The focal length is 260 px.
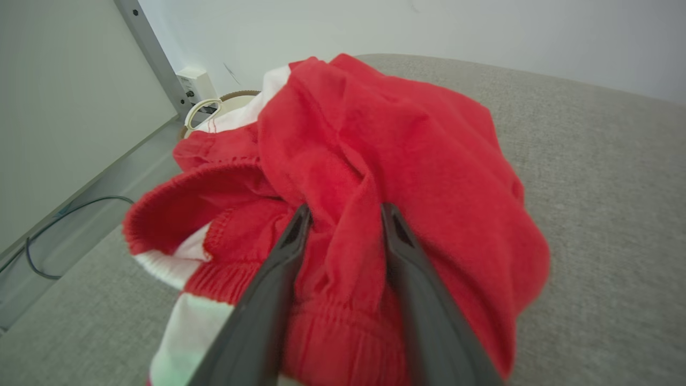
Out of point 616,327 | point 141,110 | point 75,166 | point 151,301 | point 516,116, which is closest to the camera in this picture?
point 616,327

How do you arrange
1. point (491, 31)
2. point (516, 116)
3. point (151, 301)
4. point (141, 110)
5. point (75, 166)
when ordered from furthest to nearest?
point (141, 110), point (75, 166), point (491, 31), point (516, 116), point (151, 301)

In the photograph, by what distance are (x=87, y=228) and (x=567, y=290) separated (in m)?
0.720

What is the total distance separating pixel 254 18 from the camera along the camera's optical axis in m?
0.462

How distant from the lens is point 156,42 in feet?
1.852

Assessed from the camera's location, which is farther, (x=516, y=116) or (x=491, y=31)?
(x=491, y=31)

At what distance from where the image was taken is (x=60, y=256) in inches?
17.88

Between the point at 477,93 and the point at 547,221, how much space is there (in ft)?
0.303

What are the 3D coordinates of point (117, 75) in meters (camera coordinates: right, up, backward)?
(-0.488, 0.279, -0.535)

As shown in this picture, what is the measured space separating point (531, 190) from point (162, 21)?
78.0 centimetres

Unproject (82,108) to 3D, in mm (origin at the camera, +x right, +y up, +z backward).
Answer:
(-535, 198, -504)

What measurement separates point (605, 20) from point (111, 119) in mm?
864

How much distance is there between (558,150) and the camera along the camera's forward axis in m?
0.108

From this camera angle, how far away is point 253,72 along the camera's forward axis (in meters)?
0.541

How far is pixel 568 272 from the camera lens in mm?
76

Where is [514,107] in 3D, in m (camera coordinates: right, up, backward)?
(0.091, 0.051, -0.132)

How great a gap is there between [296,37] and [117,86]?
42.5cm

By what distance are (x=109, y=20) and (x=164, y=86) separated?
6.11 inches

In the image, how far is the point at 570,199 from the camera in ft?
0.301

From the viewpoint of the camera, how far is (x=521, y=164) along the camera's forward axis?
0.346 feet

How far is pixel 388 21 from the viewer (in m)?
0.374

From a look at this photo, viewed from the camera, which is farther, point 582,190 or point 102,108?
point 102,108

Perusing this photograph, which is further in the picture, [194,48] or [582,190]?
[194,48]
